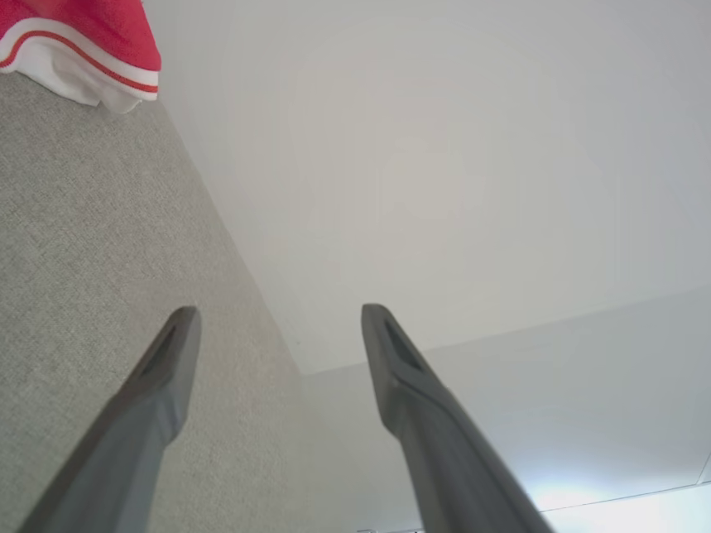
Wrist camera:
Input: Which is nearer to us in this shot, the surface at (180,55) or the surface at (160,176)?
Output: The surface at (160,176).
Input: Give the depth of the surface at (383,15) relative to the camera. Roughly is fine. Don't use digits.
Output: Four hundred twenty-five millimetres.
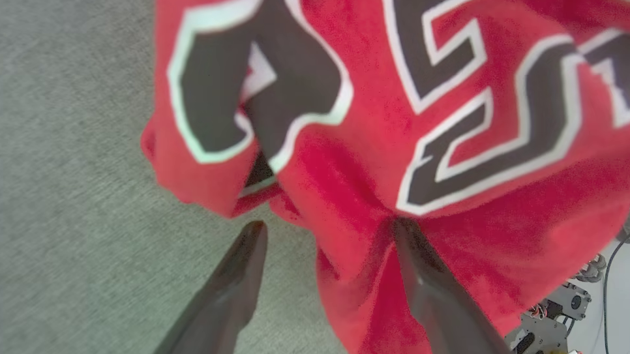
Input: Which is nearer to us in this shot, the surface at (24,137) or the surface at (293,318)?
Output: The surface at (24,137).
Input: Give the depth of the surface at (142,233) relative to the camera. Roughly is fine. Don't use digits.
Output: One hundred thirty-one millimetres.
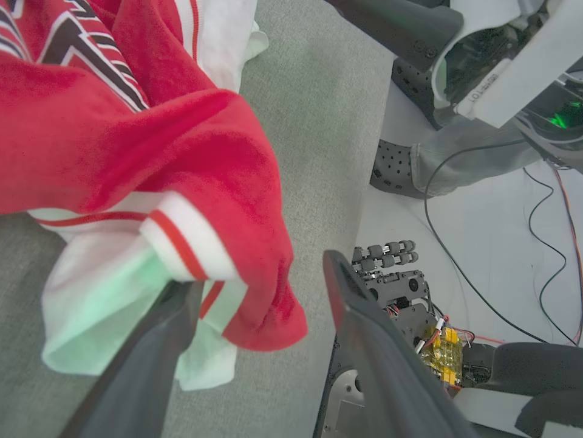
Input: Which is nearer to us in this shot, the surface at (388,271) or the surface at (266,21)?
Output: The surface at (266,21).
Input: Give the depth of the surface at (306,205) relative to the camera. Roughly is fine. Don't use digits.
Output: Two hundred thirty-five millimetres.
